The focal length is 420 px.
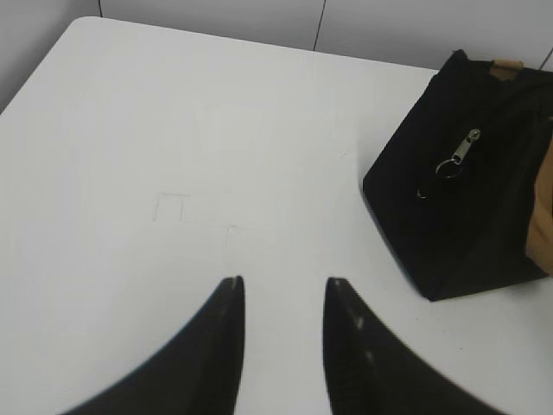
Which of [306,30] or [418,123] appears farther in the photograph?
[306,30]

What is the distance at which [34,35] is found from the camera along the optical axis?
2.064ft

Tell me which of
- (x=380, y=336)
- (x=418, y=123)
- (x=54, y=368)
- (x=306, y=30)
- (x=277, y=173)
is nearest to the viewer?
(x=380, y=336)

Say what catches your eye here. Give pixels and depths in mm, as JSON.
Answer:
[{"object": "silver zipper", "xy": [462, 155], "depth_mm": 360}]

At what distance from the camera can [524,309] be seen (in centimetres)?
42.7

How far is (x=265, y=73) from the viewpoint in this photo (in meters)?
0.668

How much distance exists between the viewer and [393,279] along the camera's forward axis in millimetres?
435

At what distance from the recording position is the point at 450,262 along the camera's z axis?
39.1 cm

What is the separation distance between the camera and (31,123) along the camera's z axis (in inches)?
21.04

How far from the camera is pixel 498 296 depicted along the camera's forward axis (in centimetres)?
43.4

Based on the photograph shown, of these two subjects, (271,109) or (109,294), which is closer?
(109,294)

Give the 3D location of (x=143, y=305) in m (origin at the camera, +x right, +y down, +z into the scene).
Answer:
(-0.123, 0.101, 0.387)

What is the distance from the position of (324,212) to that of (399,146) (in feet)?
0.367

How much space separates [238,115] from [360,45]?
0.298 meters

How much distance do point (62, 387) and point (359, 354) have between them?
0.335 metres

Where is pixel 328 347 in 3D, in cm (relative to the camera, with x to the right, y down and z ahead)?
(1.3, 3.9, 10.9)

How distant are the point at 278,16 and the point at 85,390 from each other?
2.074 ft

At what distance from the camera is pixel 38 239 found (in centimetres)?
42.1
